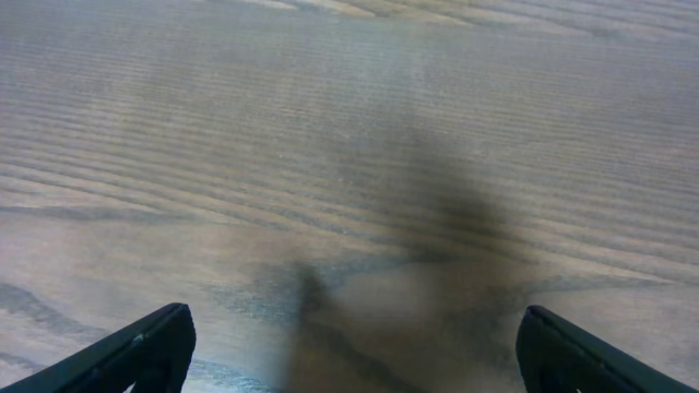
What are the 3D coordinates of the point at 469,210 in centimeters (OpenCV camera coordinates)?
(6.4, 0.7, 19.5)

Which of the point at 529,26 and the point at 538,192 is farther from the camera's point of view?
the point at 529,26

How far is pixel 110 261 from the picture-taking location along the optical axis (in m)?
0.185

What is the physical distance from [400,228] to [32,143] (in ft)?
0.768

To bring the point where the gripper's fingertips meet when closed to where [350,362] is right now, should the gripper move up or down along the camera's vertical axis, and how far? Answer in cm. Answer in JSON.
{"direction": "down", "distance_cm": 4.2}

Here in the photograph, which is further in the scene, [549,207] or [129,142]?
[129,142]

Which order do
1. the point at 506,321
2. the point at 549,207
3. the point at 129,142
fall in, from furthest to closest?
1. the point at 129,142
2. the point at 549,207
3. the point at 506,321

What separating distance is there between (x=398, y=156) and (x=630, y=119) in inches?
5.93

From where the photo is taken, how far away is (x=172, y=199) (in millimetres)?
201

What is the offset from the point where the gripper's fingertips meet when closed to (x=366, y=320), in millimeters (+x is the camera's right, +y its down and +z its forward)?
(8, 25, 74)

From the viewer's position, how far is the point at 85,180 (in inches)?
8.17

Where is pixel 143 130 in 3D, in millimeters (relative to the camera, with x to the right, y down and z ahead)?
(-132, -43, 223)

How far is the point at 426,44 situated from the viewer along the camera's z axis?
9.99 inches

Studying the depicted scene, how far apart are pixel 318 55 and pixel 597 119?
188 millimetres

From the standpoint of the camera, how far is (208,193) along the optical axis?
20.2 cm

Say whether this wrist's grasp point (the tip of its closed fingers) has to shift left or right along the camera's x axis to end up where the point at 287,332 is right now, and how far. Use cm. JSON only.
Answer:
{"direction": "left", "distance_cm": 2.9}

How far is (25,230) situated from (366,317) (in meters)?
0.193

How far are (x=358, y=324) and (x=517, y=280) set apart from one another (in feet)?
0.270

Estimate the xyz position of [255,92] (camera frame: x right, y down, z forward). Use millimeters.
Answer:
(-64, -70, 236)

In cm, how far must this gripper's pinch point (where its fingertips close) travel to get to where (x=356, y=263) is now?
8.7

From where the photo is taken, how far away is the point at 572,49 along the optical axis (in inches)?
9.82

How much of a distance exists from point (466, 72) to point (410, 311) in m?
0.165

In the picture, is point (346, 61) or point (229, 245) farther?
point (346, 61)

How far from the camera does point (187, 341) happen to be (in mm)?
94

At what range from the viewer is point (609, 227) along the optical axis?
189mm

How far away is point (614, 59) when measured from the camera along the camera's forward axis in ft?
0.802

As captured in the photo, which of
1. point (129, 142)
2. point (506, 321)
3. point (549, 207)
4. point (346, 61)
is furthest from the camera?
point (346, 61)
